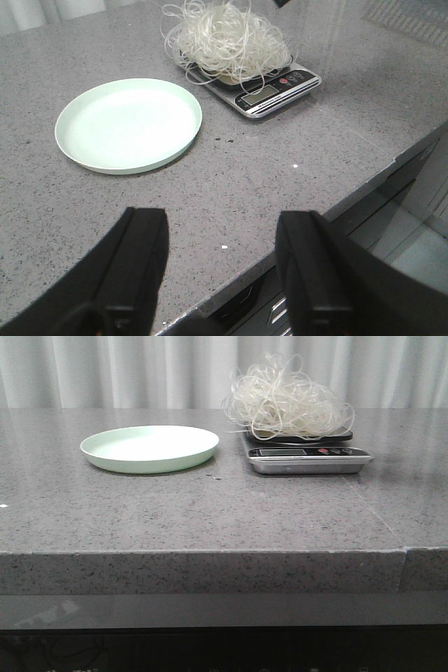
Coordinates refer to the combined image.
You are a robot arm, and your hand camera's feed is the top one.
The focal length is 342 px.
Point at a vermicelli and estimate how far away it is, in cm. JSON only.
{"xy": [227, 36], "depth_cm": 45.7}
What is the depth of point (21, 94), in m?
0.515
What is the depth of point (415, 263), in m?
1.222
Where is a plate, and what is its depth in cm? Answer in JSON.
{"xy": [128, 125], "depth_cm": 45.8}
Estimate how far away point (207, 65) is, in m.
0.474
